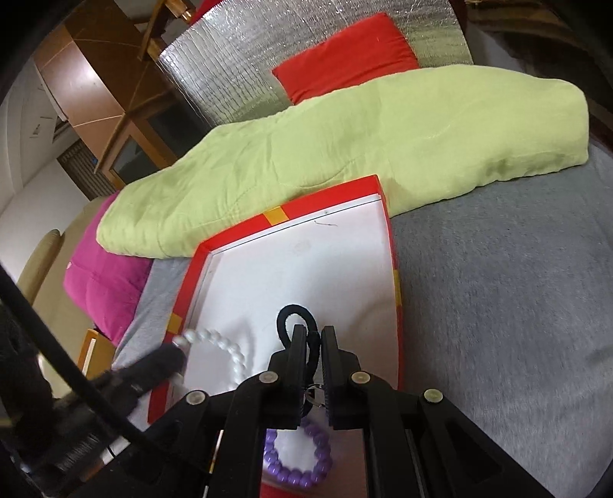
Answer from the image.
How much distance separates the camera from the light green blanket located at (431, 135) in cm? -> 18.1cm.
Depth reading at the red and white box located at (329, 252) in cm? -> 21.7cm.
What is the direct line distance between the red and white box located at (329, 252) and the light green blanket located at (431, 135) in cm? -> 15.8cm.
